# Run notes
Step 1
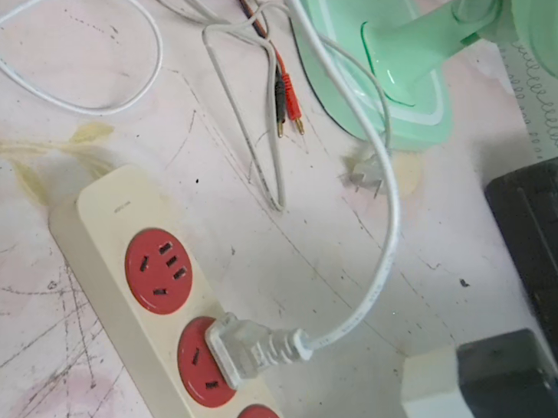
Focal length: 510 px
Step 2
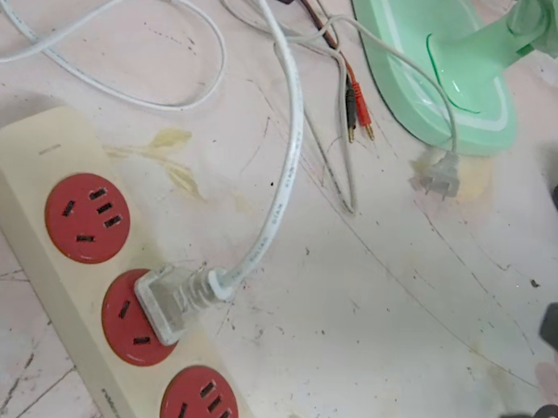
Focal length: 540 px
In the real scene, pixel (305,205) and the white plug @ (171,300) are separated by 15.2 centimetres, point to point.
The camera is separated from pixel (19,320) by 22.6 centimetres.
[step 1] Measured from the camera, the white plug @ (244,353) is 23.8 centimetres away.
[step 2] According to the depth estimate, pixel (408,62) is 44.0 centimetres from the camera.
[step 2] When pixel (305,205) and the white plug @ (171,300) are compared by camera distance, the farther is pixel (305,205).
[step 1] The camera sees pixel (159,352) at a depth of 22.9 centimetres.
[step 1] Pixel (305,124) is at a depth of 41.0 centimetres.
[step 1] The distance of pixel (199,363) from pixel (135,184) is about 8.4 centimetres.
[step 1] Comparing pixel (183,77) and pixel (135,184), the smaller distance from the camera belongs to pixel (135,184).
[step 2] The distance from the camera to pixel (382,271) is 38.3 centimetres.
